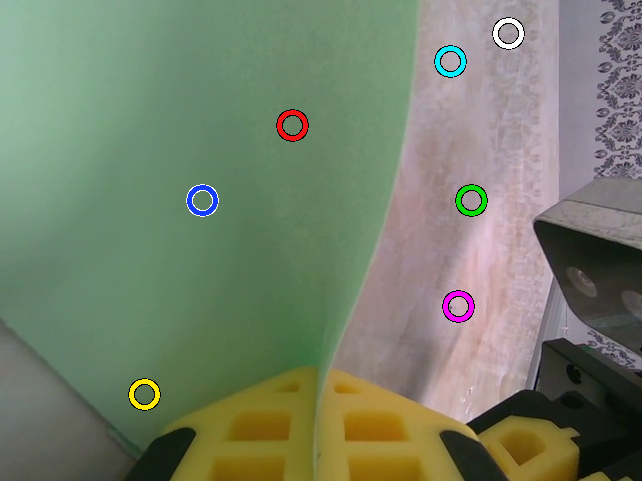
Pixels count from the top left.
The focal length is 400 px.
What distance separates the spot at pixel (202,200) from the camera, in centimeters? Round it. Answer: 7
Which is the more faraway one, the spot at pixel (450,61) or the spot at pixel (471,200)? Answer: spot at pixel (471,200)
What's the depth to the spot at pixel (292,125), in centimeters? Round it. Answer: 9
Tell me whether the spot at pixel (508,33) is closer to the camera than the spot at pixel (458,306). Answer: Nope.
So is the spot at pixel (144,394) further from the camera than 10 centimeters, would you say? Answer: Nope.
